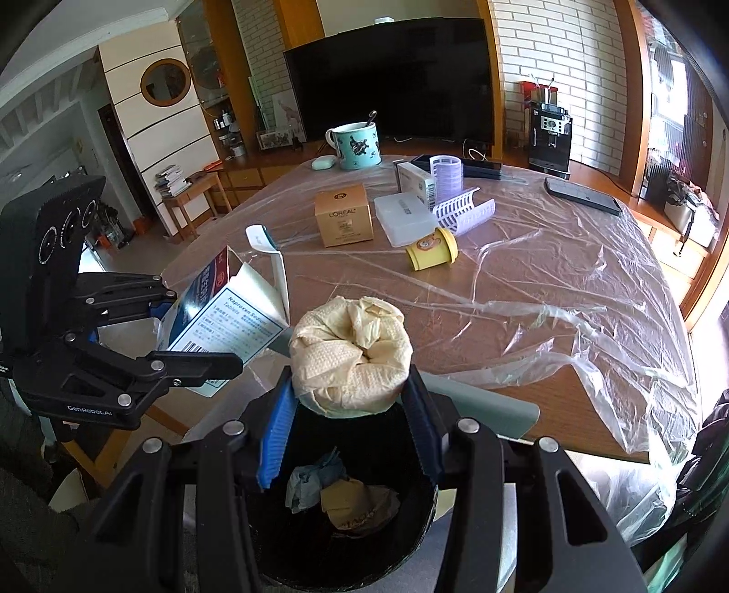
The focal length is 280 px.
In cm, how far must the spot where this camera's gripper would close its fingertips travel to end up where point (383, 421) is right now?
20.0

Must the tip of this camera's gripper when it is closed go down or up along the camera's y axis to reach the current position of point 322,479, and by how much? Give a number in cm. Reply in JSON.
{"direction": "down", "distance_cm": 19.8}

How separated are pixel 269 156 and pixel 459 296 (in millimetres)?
2291

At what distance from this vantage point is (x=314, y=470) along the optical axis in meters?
0.33

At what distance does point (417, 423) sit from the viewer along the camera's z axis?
8.8 cm

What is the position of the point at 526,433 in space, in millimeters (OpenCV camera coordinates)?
(115, 82, 143)

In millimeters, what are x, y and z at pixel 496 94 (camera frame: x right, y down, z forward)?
(701, -1023, 918)

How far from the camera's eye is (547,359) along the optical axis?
16.6 cm

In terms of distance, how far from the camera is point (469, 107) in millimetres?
1069

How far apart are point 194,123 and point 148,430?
269.1 centimetres

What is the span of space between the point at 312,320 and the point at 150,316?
13.1 centimetres

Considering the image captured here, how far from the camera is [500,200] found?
0.33 metres

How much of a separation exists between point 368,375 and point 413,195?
27.6cm

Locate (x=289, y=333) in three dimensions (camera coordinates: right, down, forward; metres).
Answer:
(-0.047, 0.020, 0.208)

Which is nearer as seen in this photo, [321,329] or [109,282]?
[321,329]

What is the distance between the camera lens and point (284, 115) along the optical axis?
194.0cm

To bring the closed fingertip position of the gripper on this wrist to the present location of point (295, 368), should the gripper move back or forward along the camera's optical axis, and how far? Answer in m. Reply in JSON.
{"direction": "back", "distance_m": 0.021}

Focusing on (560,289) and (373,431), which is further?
(373,431)

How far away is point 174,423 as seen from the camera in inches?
30.78

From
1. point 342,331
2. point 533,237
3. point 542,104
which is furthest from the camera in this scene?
point 542,104

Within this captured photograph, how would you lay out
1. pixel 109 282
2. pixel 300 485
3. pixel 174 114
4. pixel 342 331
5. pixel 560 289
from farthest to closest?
1. pixel 174 114
2. pixel 300 485
3. pixel 560 289
4. pixel 109 282
5. pixel 342 331

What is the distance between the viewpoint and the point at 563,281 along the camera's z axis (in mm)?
212

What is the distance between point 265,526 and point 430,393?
31.4 centimetres

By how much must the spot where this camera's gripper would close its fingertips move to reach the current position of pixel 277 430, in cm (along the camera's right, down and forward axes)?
(-2.5, 0.4, -4.6)

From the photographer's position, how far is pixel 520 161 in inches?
44.17

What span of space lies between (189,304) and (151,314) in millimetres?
53

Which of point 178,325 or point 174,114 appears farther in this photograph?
point 174,114
